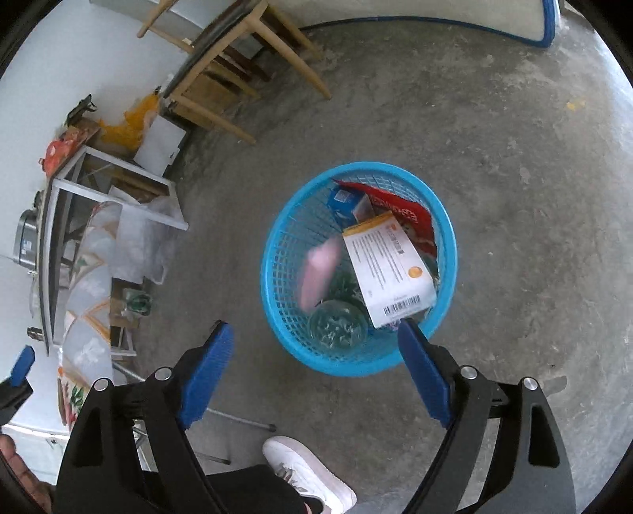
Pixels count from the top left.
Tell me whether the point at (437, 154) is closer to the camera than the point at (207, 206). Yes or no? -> yes
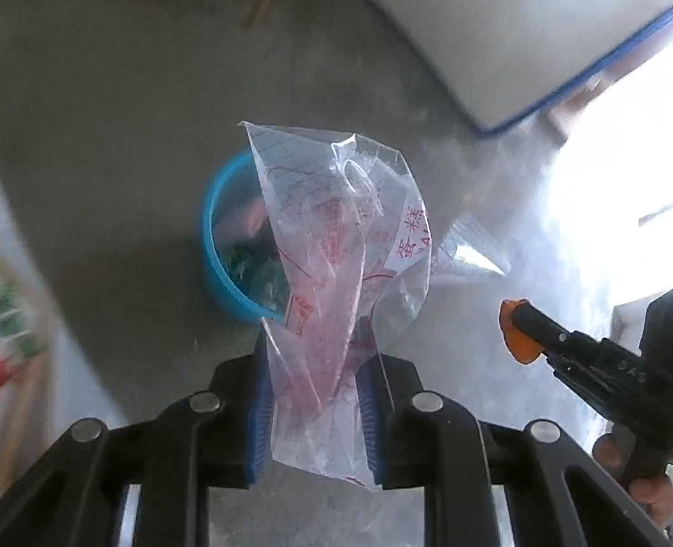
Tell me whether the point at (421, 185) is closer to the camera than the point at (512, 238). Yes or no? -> yes
